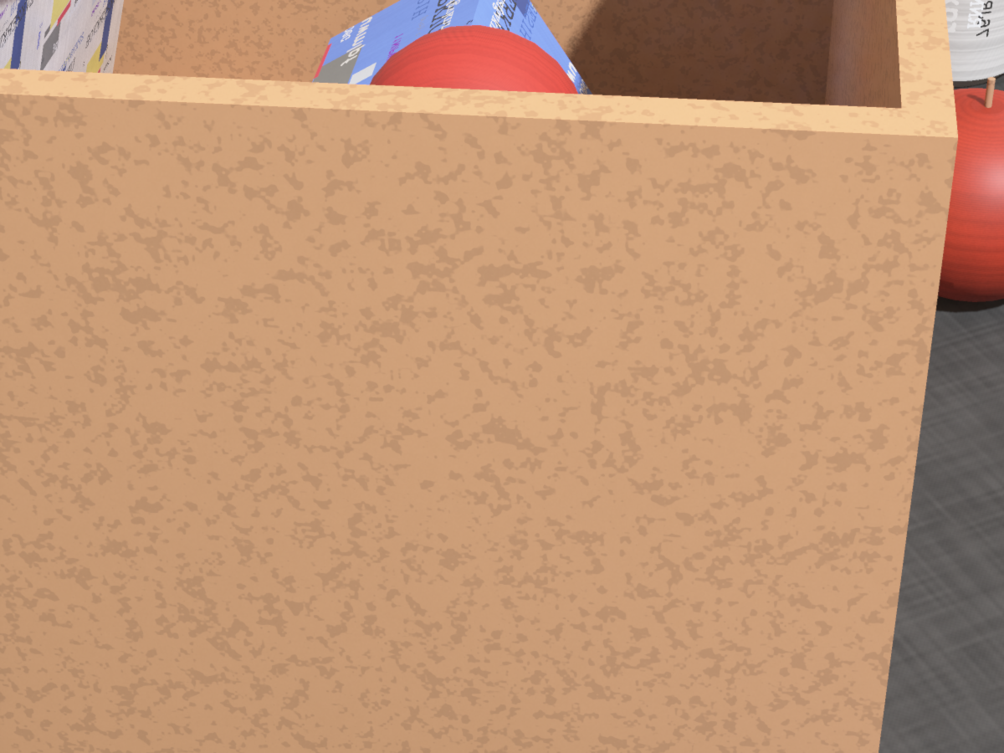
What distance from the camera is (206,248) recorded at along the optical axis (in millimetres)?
403

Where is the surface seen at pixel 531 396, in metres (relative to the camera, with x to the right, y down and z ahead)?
(0.006, 0.004, 0.414)

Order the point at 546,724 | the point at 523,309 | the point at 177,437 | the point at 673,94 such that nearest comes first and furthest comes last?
the point at 523,309, the point at 177,437, the point at 546,724, the point at 673,94

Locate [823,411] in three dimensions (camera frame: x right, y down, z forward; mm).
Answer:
(64, 7, 407)

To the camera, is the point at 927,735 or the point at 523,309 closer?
the point at 523,309

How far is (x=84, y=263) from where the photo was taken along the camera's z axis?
409mm

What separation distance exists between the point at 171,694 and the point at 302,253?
0.134 metres

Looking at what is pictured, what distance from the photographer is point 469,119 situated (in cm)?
37.7

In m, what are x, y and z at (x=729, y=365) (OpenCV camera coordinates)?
(0.045, -0.002, 0.403)

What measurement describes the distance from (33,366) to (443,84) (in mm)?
150

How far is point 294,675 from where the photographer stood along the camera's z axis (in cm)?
47.3

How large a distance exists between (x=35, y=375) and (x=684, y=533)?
0.141m

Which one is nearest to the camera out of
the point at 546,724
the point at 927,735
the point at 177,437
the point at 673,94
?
the point at 177,437

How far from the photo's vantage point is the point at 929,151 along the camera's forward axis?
0.369m

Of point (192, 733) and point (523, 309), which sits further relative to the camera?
point (192, 733)

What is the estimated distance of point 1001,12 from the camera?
806mm

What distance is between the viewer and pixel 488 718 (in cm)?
47.3

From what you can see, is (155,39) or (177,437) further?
(155,39)

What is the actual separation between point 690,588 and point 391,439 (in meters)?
0.073

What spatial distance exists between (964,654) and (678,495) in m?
0.180

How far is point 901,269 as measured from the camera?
1.262 feet

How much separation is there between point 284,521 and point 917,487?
25.5cm

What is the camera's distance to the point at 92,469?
442 mm
